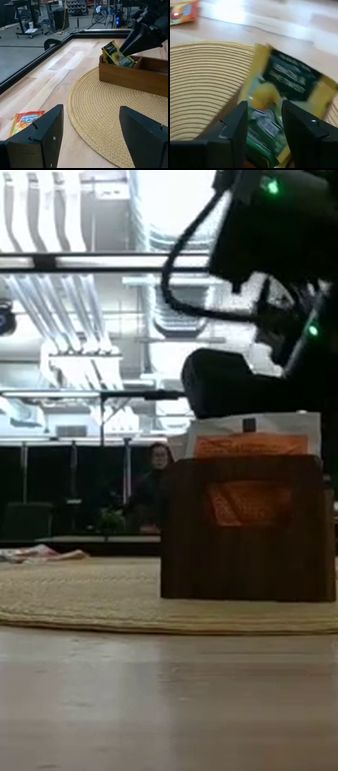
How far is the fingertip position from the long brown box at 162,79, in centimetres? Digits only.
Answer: 24.4
